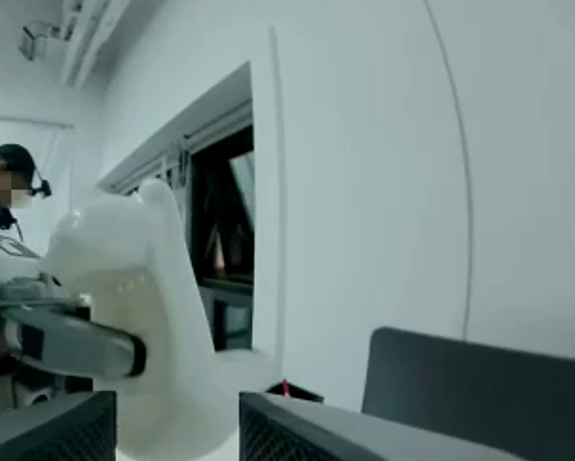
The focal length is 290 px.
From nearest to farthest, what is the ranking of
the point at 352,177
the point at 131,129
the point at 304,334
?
1. the point at 352,177
2. the point at 304,334
3. the point at 131,129

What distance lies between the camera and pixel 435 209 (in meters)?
0.585

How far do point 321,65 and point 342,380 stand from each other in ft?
2.606

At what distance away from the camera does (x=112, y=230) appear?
11.0cm

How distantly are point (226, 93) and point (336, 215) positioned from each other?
2.454ft

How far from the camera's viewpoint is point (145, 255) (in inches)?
4.53

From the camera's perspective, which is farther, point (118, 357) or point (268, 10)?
point (268, 10)

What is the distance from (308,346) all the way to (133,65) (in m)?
1.997

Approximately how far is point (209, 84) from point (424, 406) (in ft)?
3.871

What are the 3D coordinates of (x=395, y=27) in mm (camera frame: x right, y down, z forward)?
(269, -441, 601)

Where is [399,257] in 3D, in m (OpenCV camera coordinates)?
(0.237, 0.053, 0.630)

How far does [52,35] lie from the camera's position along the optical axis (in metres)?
1.708

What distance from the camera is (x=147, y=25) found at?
146.5 centimetres

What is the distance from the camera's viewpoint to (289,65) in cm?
79.4

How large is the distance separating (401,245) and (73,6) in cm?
256.8

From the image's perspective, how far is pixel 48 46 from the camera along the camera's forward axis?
1.776 meters

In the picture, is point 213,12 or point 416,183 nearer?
point 416,183

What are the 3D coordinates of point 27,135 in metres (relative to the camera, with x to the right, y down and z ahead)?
(-2.225, -0.927, 1.792)

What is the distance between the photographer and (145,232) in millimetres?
116

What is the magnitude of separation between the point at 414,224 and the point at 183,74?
3.812 ft

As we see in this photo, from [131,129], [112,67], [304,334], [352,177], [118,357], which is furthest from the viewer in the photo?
[112,67]

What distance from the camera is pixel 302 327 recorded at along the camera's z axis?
2.579ft

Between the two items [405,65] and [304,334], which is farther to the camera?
[304,334]
